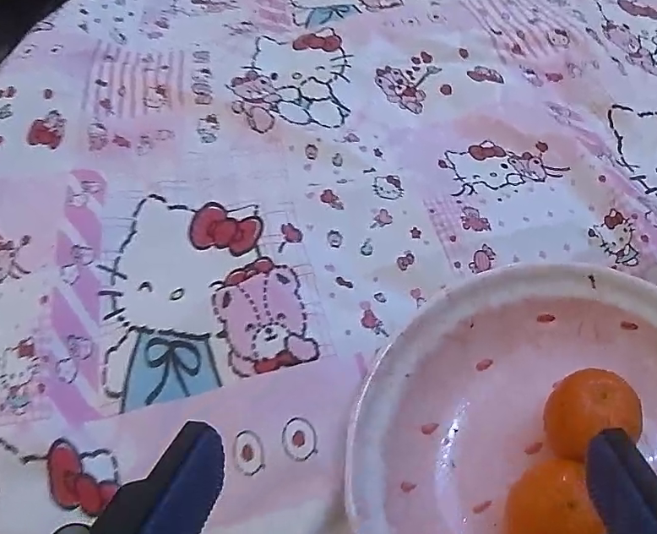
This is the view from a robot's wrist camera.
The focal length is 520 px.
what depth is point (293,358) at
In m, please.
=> about 0.232 m
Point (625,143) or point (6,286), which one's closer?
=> point (6,286)
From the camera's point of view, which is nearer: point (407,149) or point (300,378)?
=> point (300,378)
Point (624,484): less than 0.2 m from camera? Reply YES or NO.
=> YES
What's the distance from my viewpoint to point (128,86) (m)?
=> about 0.365 m
